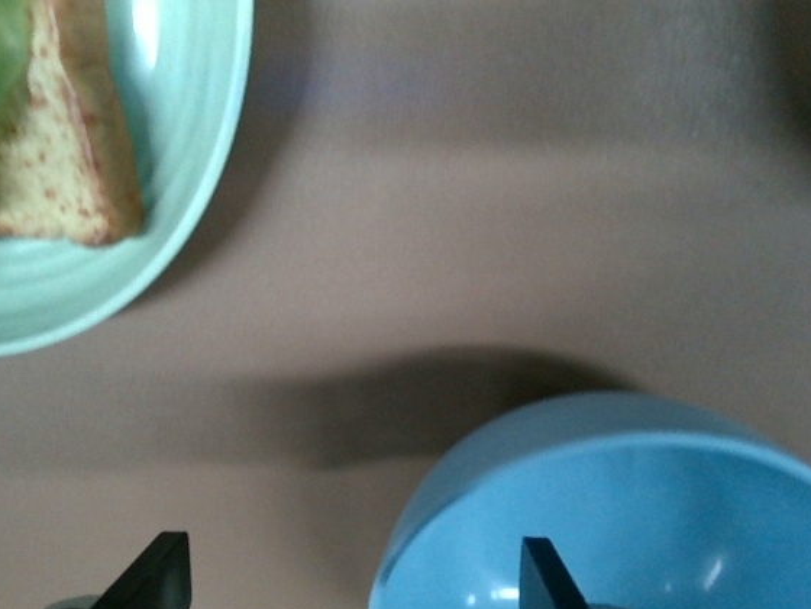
How much up or down, in gripper terms, separates the jaws' aim from the plate at (83, 277), in centimetres? No need to be exact. Positive means up.
Answer: 8
The gripper must shift which way to line up with the plate at (83, 277), left or right?
Answer: left
Looking at this frame, how far are the fingertips from the blue bowl at (675, 508), in centimetres? No need to be exact.
Answer: 11
